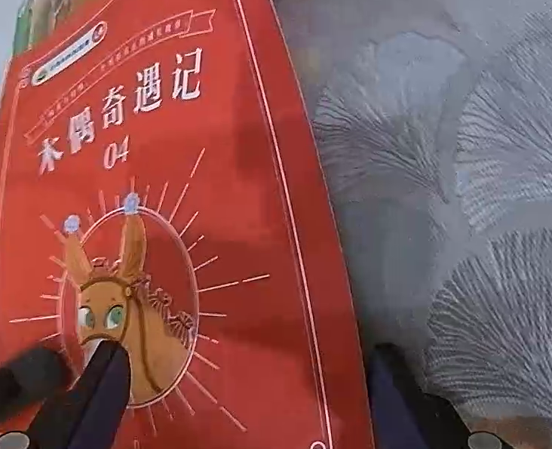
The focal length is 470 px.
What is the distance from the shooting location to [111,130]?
0.156m

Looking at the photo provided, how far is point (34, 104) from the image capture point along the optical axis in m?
0.186

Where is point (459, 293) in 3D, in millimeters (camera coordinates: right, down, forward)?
(45, 17, 107)

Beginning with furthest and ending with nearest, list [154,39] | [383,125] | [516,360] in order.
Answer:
[154,39] > [383,125] > [516,360]

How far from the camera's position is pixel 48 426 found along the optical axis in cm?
7.6

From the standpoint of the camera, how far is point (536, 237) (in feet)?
0.315

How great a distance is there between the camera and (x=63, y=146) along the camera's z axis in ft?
0.552

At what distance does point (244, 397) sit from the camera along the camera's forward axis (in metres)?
0.119

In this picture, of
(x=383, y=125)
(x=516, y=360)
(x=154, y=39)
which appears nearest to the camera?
(x=516, y=360)

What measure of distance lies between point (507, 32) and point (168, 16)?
0.113 meters

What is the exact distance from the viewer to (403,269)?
118 millimetres

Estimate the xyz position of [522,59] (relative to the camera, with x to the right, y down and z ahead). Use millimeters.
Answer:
(61, -40, 98)

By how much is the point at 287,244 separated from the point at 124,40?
10.4 cm

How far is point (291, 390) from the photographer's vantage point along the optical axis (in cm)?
11.4

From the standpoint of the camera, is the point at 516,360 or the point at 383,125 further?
the point at 383,125

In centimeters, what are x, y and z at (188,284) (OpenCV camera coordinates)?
(-2.5, 1.7, 13.3)

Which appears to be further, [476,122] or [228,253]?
[228,253]

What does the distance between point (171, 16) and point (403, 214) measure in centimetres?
10.5

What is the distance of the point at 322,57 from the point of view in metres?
0.139

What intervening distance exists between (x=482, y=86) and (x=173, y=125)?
0.092m

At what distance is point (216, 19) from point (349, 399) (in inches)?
4.73

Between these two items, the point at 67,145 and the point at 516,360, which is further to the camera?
the point at 67,145

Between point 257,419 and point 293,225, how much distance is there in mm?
53
